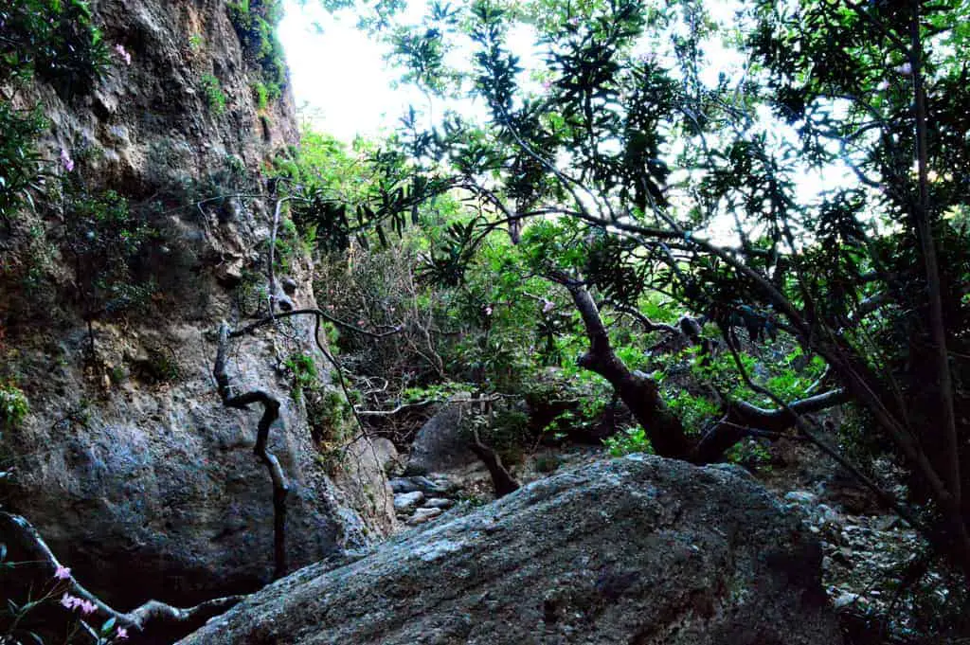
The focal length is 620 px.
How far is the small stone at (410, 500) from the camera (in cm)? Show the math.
Edge pixels: (393, 502), (424, 498)
Real span ≈ 38.1 cm
Apparent span = √((424 - 393)² + (502 - 498)²) = 31 px
Distance = focal length · real span / apparent span = 620 · 38.1 / 31 = 762.0 cm
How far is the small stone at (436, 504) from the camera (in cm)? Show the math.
Edge pixels: (424, 503), (453, 504)
Real span ≈ 36.3 cm
Apparent span = √((453 - 424)² + (504 - 503)²) = 29 px
Distance = focal length · real span / apparent span = 620 · 36.3 / 29 = 776.1 cm
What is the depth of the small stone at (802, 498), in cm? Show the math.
Edge pixels: (784, 495), (817, 499)
Real span ≈ 31.1 cm
Apparent span = √((817 - 784)² + (499 - 495)²) = 33 px
Distance = focal length · real span / apparent span = 620 · 31.1 / 33 = 584.3 cm
